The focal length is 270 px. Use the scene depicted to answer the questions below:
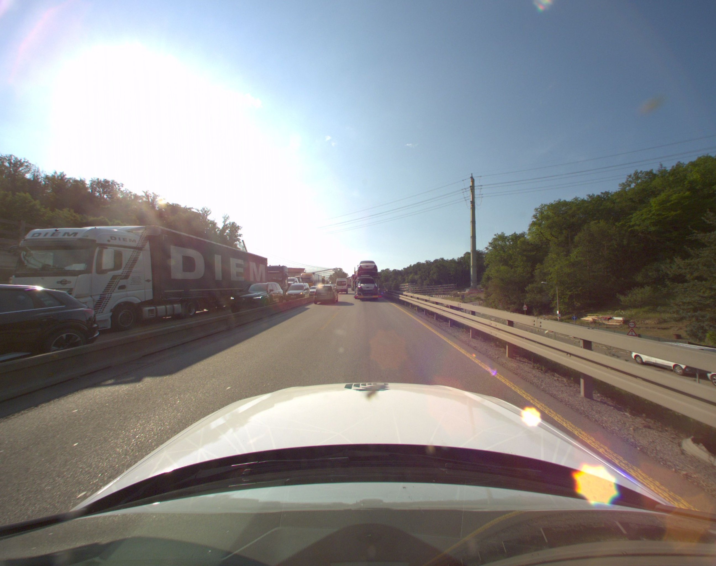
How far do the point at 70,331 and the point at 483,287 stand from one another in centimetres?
8520

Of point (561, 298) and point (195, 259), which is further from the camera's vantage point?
point (561, 298)

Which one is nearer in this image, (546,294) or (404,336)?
(404,336)

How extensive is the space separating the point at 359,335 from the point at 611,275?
59.3 m

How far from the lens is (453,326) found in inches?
376

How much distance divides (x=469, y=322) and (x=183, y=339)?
7.63 meters

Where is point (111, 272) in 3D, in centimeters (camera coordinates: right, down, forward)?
(-860, -30, 916)

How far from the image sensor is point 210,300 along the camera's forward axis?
17.8 m

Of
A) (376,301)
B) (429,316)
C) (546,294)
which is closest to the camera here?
(429,316)

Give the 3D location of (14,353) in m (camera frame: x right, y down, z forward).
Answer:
(-5.78, 1.18, 4.45)

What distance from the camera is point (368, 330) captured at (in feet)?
28.4

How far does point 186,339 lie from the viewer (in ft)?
23.6

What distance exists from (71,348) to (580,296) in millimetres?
62243

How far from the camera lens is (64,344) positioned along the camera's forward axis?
17.1 feet

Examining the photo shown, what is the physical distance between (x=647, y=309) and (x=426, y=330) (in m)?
49.2

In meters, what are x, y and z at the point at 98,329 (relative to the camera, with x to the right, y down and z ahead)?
(-5.86, 1.05, 5.94)

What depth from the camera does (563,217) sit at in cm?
6602

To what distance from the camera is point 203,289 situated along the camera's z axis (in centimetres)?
1435

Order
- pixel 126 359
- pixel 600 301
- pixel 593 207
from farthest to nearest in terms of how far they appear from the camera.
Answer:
1. pixel 593 207
2. pixel 600 301
3. pixel 126 359

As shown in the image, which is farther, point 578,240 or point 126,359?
point 578,240

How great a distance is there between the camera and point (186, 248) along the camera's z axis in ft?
42.8

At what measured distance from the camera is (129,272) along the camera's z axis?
32.1 ft

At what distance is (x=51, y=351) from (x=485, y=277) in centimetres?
8260
